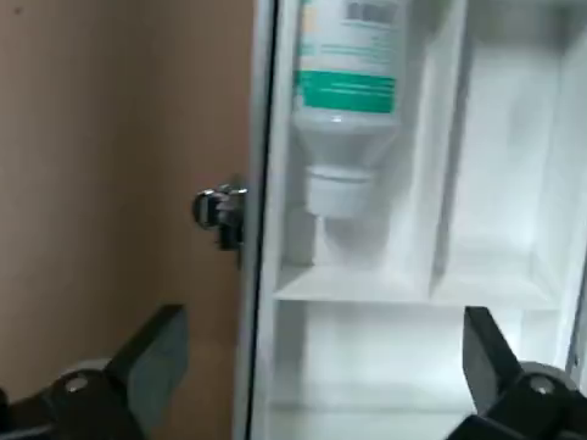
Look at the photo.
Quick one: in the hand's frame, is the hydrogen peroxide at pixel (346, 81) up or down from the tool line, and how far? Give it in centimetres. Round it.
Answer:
8 up
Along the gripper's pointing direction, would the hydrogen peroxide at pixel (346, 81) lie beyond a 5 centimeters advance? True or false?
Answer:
False.
